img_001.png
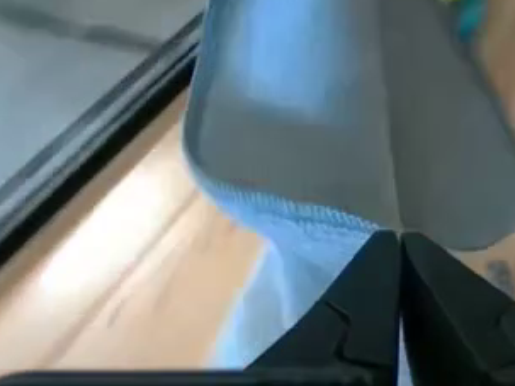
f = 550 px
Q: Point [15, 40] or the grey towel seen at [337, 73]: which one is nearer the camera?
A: The grey towel seen at [337, 73]
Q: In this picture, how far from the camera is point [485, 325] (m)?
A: ~0.065 m
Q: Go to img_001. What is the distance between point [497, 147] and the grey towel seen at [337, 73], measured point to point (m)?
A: ~0.052 m
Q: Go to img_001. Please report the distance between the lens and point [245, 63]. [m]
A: ~0.170 m
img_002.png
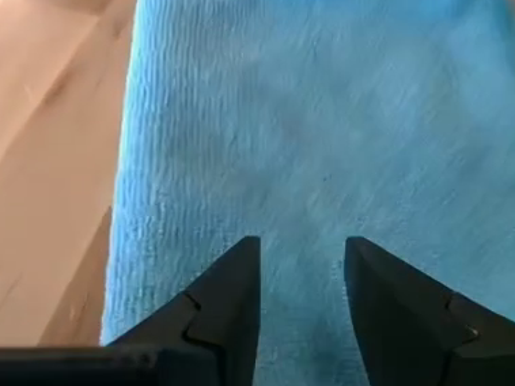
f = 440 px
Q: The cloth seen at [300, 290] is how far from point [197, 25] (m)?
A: ~0.106 m
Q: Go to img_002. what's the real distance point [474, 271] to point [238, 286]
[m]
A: ~0.092 m
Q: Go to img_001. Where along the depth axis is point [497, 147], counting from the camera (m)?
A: ~0.153 m
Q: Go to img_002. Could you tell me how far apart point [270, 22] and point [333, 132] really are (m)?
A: ~0.054 m
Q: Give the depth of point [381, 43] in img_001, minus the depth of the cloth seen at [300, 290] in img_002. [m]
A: 0.027 m
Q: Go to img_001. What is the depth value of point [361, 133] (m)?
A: ~0.157 m
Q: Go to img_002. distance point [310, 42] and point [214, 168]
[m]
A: ~0.065 m
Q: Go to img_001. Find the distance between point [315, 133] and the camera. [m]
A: ~0.162 m
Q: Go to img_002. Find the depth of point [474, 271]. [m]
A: ~0.135 m
